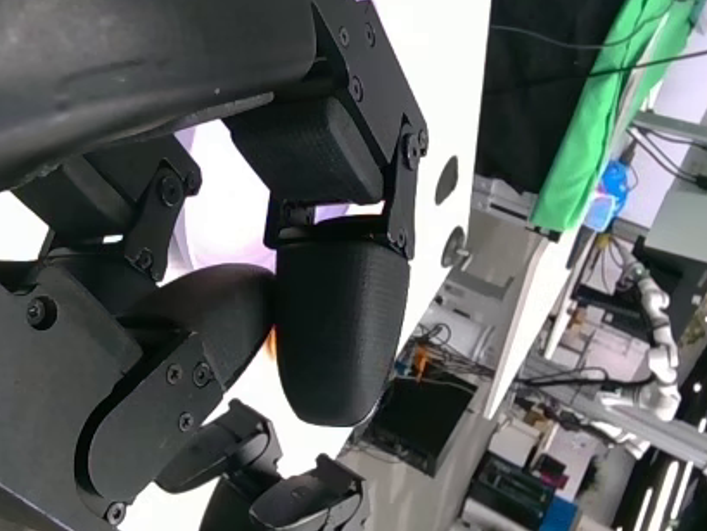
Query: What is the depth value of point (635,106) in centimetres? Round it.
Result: 129
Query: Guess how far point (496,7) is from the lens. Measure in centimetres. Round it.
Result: 93
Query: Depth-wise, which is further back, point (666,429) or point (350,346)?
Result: point (666,429)
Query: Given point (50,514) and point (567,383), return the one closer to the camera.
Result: point (50,514)
